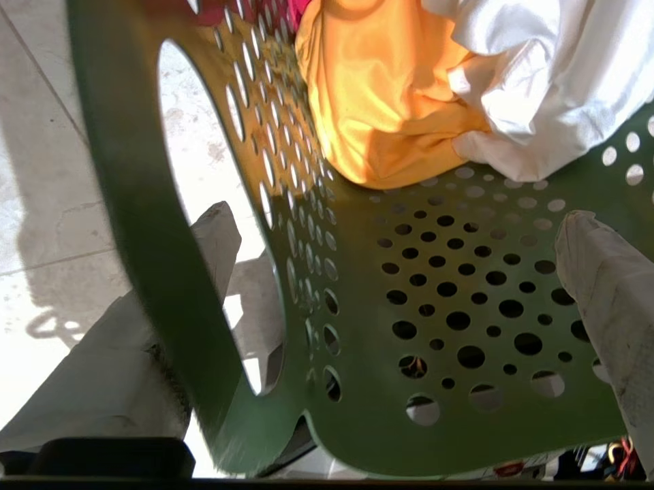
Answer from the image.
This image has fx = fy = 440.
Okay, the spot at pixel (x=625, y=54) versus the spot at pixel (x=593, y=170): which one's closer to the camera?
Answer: The spot at pixel (x=625, y=54).
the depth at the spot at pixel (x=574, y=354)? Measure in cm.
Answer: 23.6 centimeters.
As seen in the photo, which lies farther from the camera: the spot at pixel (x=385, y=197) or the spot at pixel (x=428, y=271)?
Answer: The spot at pixel (x=385, y=197).
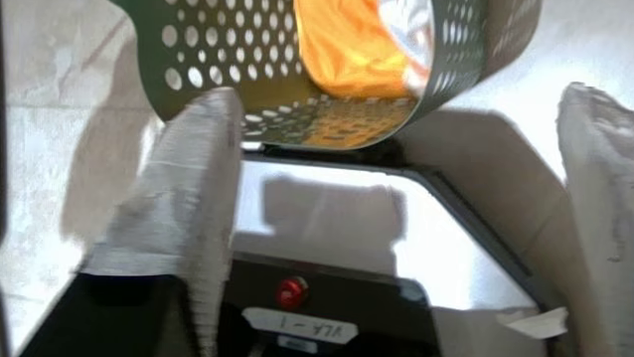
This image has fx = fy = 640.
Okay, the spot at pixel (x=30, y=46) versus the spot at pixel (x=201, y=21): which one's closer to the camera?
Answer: The spot at pixel (x=201, y=21).
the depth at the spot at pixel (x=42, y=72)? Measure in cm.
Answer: 105.8 centimeters.
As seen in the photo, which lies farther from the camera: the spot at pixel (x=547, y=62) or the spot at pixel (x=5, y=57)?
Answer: The spot at pixel (x=5, y=57).
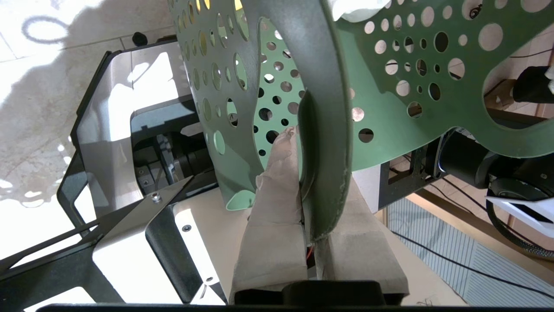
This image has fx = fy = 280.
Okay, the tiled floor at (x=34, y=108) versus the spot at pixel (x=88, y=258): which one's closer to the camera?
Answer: The spot at pixel (x=88, y=258).
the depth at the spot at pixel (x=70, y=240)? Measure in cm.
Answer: 39.2 centimeters.
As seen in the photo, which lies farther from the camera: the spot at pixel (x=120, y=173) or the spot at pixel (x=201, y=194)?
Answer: The spot at pixel (x=120, y=173).
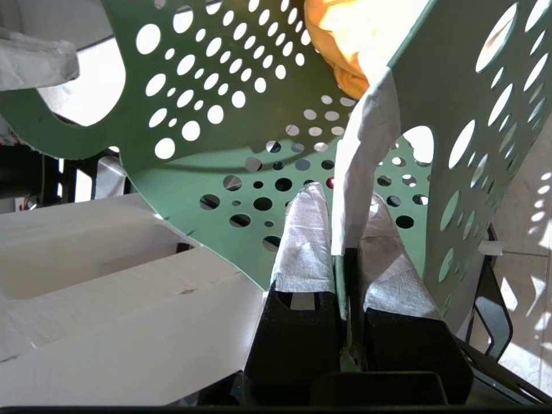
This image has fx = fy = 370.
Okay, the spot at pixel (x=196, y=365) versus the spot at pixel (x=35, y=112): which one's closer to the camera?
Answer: The spot at pixel (x=35, y=112).
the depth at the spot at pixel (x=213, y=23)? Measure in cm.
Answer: 23.0 centimeters.
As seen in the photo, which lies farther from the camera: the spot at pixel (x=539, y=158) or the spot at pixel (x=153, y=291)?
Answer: The spot at pixel (x=539, y=158).
